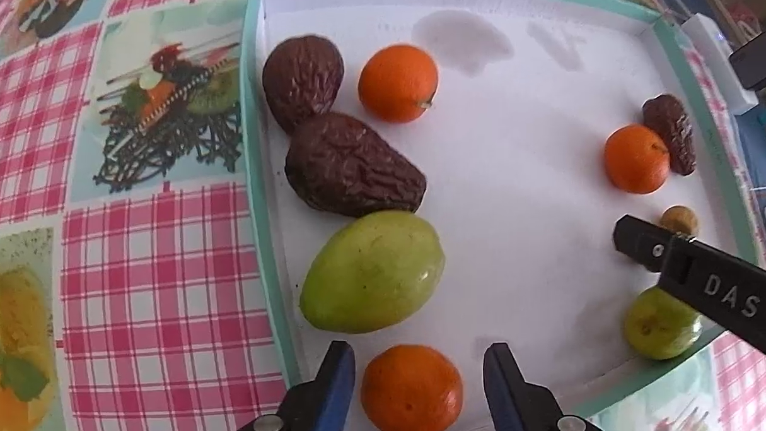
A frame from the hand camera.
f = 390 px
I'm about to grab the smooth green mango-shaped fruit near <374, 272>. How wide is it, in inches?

about 1.4 in

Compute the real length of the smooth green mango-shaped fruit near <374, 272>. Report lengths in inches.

about 2.1 in

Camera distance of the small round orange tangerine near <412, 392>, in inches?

about 4.7 in

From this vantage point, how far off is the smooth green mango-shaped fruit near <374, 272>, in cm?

about 11.9 cm

